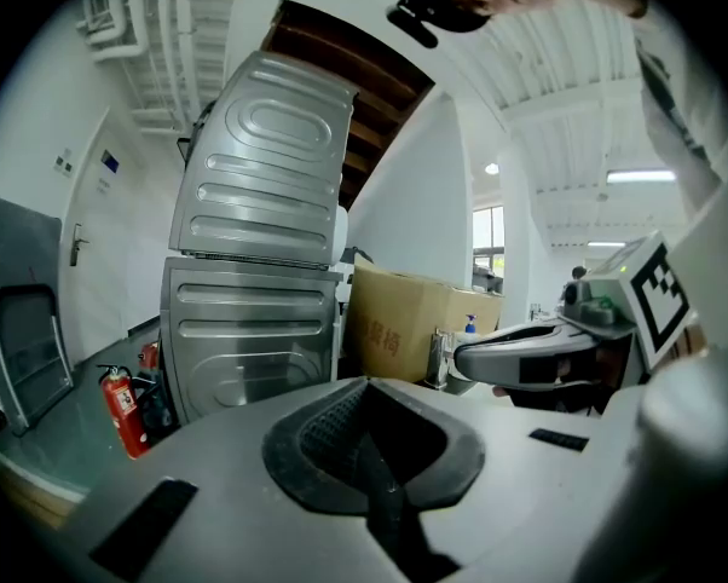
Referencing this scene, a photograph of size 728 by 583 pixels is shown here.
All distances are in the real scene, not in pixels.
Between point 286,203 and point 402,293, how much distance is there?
458 millimetres

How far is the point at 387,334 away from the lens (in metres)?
0.64

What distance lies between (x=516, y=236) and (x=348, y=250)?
4.896 feet

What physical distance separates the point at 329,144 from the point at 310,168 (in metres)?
0.13

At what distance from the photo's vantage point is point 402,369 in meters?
0.58

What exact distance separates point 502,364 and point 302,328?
0.52 metres

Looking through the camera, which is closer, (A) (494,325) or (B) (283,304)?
(B) (283,304)

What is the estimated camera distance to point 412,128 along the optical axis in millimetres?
1273

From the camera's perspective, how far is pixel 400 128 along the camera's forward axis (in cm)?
122.9

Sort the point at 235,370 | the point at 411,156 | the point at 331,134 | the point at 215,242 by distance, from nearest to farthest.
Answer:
1. the point at 215,242
2. the point at 235,370
3. the point at 331,134
4. the point at 411,156

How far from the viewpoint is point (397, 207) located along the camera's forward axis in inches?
56.51

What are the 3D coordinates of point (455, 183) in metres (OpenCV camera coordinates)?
(0.589, -0.700, 1.006)

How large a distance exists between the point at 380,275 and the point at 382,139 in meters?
1.47

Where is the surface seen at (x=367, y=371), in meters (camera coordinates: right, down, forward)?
(0.014, 0.354, 0.760)

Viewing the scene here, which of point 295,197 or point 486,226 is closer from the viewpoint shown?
point 295,197

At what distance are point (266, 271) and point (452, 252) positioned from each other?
3.307 feet

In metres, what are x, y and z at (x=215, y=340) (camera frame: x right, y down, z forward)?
(-0.392, 0.130, 0.396)

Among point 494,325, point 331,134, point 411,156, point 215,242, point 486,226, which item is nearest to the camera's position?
point 215,242

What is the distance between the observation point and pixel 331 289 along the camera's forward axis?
0.58 m

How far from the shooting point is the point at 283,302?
1.634 feet

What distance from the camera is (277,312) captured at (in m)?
0.49

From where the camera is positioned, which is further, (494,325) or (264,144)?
(494,325)

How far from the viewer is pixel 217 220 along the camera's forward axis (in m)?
0.37
